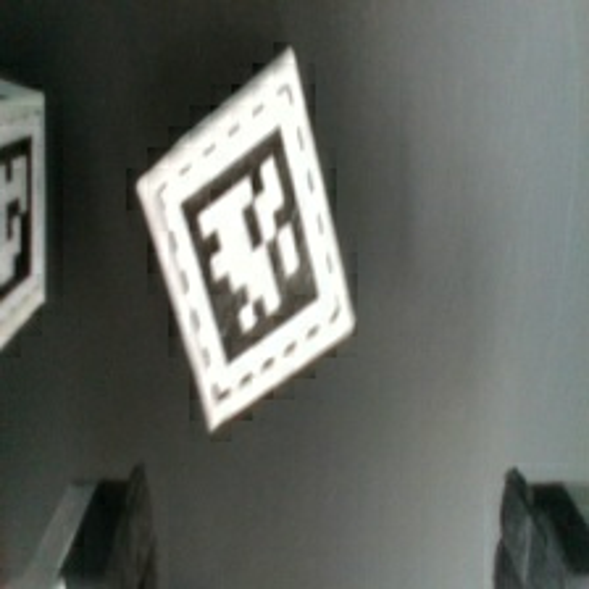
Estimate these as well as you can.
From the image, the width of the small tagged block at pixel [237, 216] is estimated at 32 mm.
